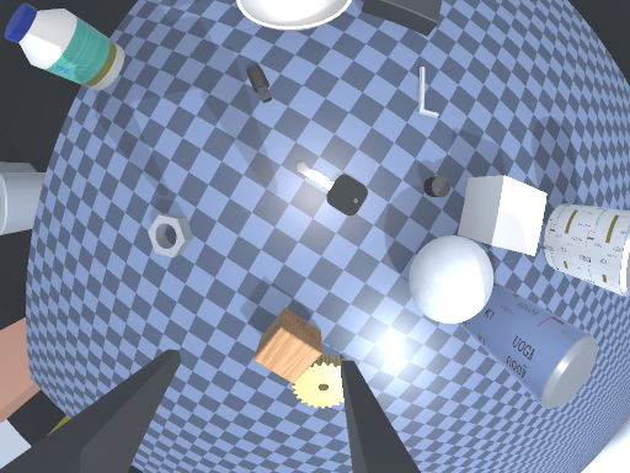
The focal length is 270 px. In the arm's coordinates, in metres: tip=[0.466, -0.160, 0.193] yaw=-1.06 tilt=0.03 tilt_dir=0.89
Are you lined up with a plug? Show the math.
Plug: at (259, 83)
Where the gripper would land: (280, 290)
Offset right in the image ≈ -0.018 m
Offset up in the image ≈ 0.167 m
Image right, in the arm's axes = (cos(yaw), sin(yaw)) = (cos(-1.06), sin(-1.06)) = (0.489, -0.872)
Image up, in the arm's axes = (-sin(yaw), cos(yaw)) = (0.872, 0.489)
Move = offset right × image right + offset up × image up = -0.018 × (0.489, -0.872) + 0.167 × (0.872, 0.489) = (0.137, 0.097) m
Goal = tip + move = (0.466, -0.160) + (0.137, 0.097) = (0.603, -0.063) m
Distance to move = √(0.137² + 0.097²) = 0.168 m
Lined up (within 0.02 m)? 0.168 ≥ 0.02, so no
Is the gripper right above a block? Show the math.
Block: at (289, 346)
Where the gripper would land: (280, 290)
Offset right in the image ≈ 0.010 m
Offset up in the image ≈ -0.031 m
Image right, in the arm's axes = (cos(yaw), sin(yaw)) = (cos(-1.06), sin(-1.06)) = (0.489, -0.872)
Image up, in the arm's axes = (-sin(yaw), cos(yaw)) = (0.872, 0.489)
Move = offset right × image right + offset up × image up = 0.010 × (0.489, -0.872) + (-0.031) × (0.872, 0.489) = (-0.022, -0.024) m
Goal = tip + move = (0.466, -0.160) + (-0.022, -0.024) = (0.444, -0.184) m
Distance to move = √((-0.022)² + (-0.024)²) = 0.033 m
Lined up (within 0.02 m)? 0.033 ≥ 0.02, so no
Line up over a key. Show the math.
Key: at (338, 190)
Where the gripper would land: (280, 290)
Offset right in the image ≈ 0.046 m
Offset up in the image ≈ 0.082 m
Image right, in the arm's axes = (cos(yaw), sin(yaw)) = (cos(-1.06), sin(-1.06)) = (0.489, -0.872)
Image up, in the arm's axes = (-sin(yaw), cos(yaw)) = (0.872, 0.489)
Move = offset right × image right + offset up × image up = 0.046 × (0.489, -0.872) + 0.082 × (0.872, 0.489) = (0.094, 0.000) m
Goal = tip + move = (0.466, -0.160) + (0.094, 0.000) = (0.560, -0.160) m
Distance to move = √(0.094² + 0.000²) = 0.094 m
Lined up already (within 0.02 m)? 0.094 ≥ 0.02, so no
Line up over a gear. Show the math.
Gear: at (316, 376)
Where the gripper would land: (280, 290)
Offset right in the image ≈ 0.031 m
Offset up in the image ≈ -0.076 m
Image right, in the arm's axes = (cos(yaw), sin(yaw)) = (cos(-1.06), sin(-1.06)) = (0.489, -0.872)
Image up, in the arm's axes = (-sin(yaw), cos(yaw)) = (0.872, 0.489)
Move = offset right × image right + offset up × image up = 0.031 × (0.489, -0.872) + (-0.076) × (0.872, 0.489) = (-0.051, -0.064) m
Goal = tip + move = (0.466, -0.160) + (-0.051, -0.064) = (0.415, -0.224) m
Distance to move = √((-0.051)² + (-0.064)²) = 0.082 m
Lined up already (within 0.02 m)? 0.082 ≥ 0.02, so no
